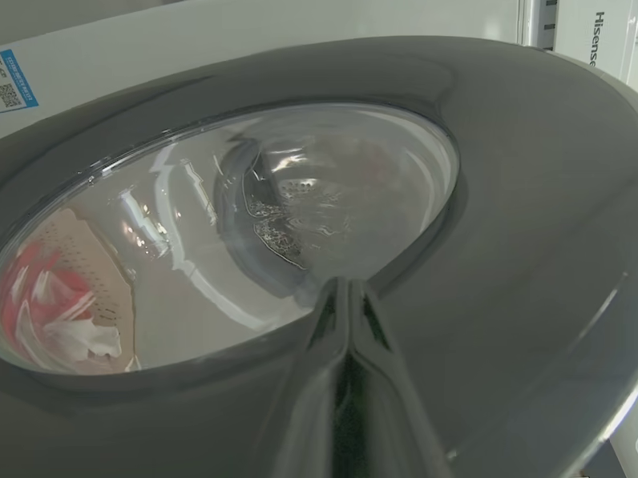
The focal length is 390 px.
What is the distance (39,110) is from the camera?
453mm

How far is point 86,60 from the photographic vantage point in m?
0.417

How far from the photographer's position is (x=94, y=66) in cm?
41.9

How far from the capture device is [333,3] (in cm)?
32.9

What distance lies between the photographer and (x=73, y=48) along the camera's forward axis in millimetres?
412

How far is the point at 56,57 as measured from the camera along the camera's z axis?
0.418 metres
